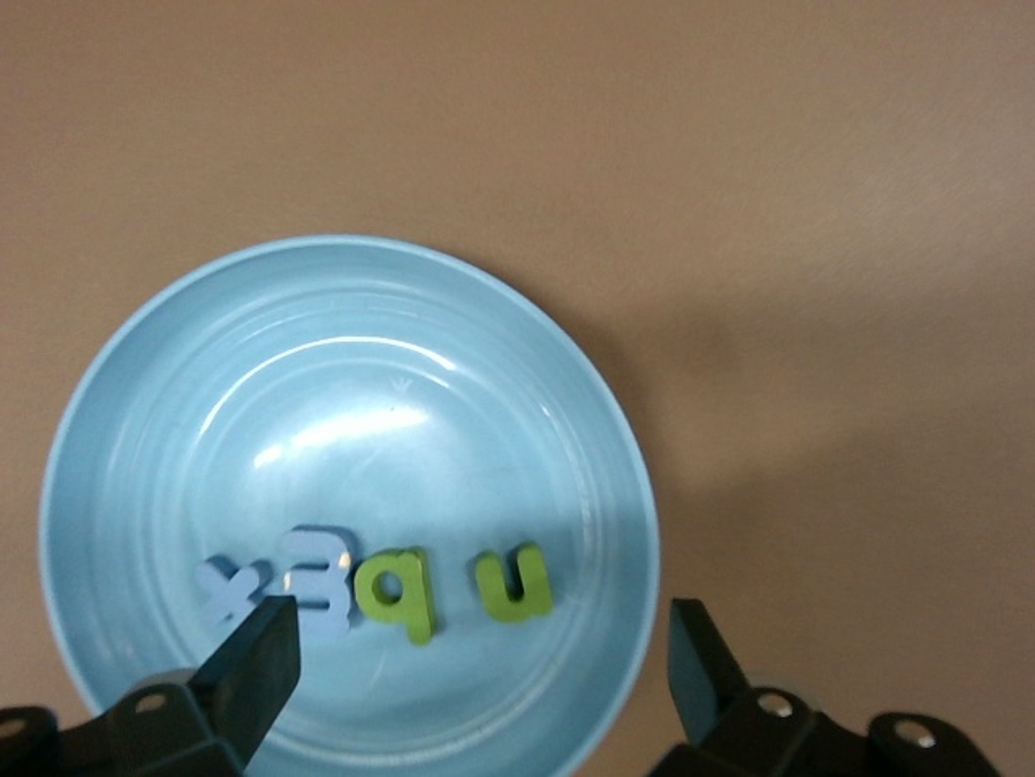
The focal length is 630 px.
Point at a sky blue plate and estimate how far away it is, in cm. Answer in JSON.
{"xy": [147, 407], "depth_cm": 21.3}
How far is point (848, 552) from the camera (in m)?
0.212
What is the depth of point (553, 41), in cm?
21.0
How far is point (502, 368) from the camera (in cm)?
20.8
